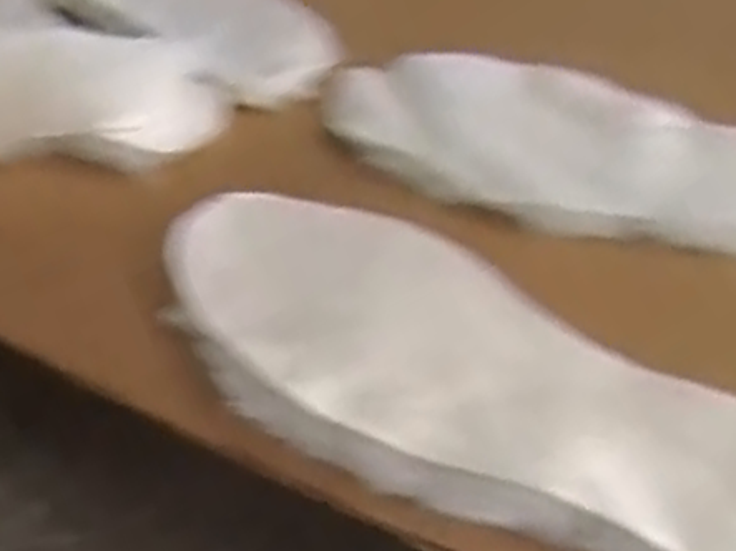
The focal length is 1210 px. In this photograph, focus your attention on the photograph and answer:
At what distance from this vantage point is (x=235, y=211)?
1.577ft

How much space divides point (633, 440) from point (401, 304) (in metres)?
0.099

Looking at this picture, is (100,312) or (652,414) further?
(100,312)

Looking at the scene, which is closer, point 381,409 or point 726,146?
point 381,409

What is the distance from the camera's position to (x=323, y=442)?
0.406 meters

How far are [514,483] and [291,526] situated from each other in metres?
0.123

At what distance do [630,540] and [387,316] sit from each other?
0.391 feet

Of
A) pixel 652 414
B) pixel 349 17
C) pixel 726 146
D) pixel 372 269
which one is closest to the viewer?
pixel 652 414

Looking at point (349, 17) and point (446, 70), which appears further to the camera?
point (349, 17)

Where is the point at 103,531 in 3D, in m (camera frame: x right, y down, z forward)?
(-0.105, 0.102, 0.473)

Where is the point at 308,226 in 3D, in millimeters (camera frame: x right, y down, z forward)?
(-24, -19, 477)

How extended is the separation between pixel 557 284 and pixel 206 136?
17.5cm

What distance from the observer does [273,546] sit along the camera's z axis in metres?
0.473

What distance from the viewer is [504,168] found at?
50.3 centimetres

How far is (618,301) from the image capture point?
18.51 inches

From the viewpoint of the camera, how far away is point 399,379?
0.419 metres

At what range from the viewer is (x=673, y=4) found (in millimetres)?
954

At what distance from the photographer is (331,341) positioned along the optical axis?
1.419ft

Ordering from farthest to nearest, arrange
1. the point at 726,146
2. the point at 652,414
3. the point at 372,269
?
the point at 726,146 → the point at 372,269 → the point at 652,414

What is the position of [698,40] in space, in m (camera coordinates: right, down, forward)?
(0.254, -0.181, 0.963)

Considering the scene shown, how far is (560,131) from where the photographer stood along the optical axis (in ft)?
1.683

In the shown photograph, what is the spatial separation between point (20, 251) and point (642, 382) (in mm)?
259

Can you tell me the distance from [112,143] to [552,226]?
0.628 feet
